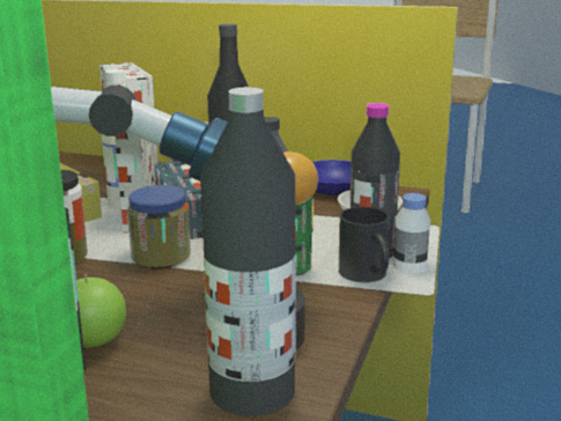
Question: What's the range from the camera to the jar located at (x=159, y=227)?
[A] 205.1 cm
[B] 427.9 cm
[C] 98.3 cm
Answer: C

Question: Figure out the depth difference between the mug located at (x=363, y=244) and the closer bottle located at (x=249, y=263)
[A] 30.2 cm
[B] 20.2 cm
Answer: A

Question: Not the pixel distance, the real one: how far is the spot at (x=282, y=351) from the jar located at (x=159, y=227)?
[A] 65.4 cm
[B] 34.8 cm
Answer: B

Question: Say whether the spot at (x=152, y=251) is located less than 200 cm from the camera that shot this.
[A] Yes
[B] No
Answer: A

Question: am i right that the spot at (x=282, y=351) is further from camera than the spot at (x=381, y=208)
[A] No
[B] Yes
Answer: A

